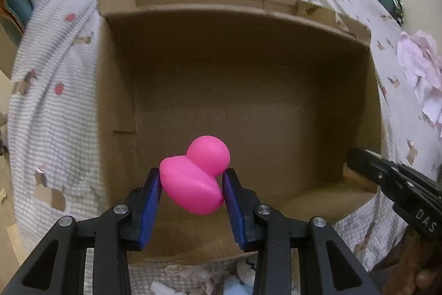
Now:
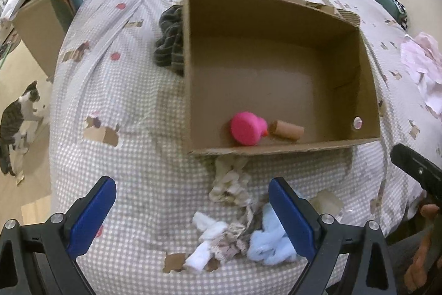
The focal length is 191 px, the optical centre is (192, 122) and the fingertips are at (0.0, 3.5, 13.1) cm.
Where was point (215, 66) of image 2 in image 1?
[168, 108]
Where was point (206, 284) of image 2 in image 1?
out of view
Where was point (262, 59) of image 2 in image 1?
[234, 91]
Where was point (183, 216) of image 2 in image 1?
[141, 283]
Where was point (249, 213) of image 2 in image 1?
[208, 286]
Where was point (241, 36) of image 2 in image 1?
[204, 60]
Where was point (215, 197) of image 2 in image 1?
[171, 271]
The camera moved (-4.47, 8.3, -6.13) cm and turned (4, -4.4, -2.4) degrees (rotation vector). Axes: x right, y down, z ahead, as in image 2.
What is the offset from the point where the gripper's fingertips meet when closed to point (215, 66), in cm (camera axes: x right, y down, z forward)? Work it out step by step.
In image 1: (168, 108)
Lens distortion: small
Without the rotation = (168, 108) rotated by (-4, 4.4, 2.4) degrees = (183, 121)
Parallax in y = 121 - 66 = 55 px
Pixels from centre = 121 - 122 = -1 px
Depth = (focal length × move down - pixels from centre × move ahead) / parallax = (191 × 8.3 - (-1) × (-6.13)) / 55 = (1585.3 - 6.13) / 55 = 1579.17 / 55 = 28.7 cm
Right of the camera ≈ 3.7 cm
Down from the camera ≈ -8.8 cm
Offset = (right, down, depth) - fingertips = (3.7, -8.8, 28.7) - (0.0, 3.5, 13.1) = (3.7, -12.3, 15.6) cm
Between the fingers? no
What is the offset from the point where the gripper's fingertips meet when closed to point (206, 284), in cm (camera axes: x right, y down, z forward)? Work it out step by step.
In image 1: out of view, so can't triangulate
Depth by eye ≈ 15.3 cm
Right of the camera ≈ 1.6 cm
Down from the camera ≈ 17.7 cm
Offset = (right, down, depth) - fingertips = (1.6, 17.7, 15.3) - (0.0, 3.5, 13.1) = (1.6, 14.2, 2.2) cm
Between the fingers? no
